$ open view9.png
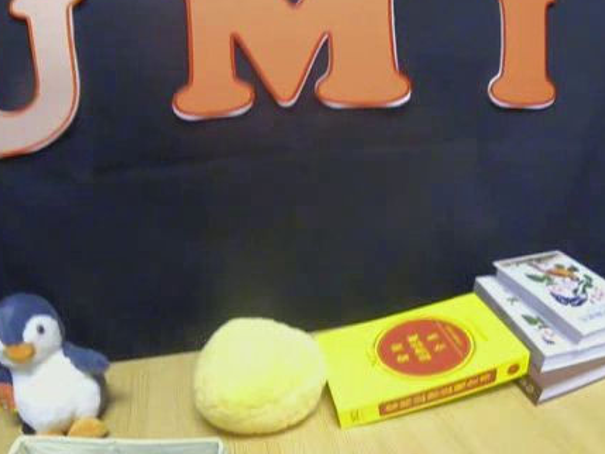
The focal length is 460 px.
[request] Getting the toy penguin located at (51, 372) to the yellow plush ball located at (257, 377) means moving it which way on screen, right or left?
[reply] right
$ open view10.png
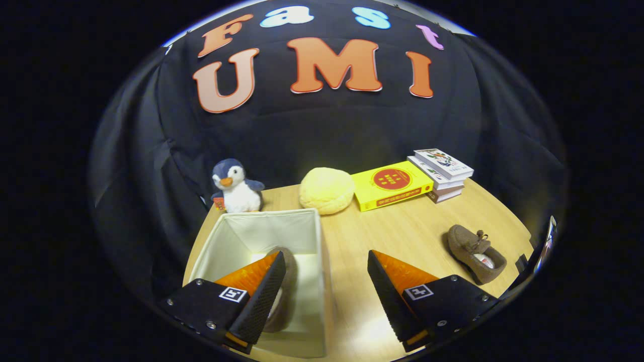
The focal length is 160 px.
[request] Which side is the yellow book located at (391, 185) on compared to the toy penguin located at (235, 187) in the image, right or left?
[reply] right
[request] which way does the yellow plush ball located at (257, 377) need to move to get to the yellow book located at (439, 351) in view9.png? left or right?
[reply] right
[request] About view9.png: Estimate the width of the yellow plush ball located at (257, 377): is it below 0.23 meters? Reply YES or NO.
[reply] YES.
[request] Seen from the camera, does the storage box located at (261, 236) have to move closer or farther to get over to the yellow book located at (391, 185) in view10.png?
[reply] farther
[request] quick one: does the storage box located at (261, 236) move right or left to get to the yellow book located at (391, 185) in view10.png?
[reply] right
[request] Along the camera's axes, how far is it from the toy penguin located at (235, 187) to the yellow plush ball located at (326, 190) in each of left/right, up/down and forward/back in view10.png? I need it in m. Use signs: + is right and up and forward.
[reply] 0.257, -0.009, 0.005
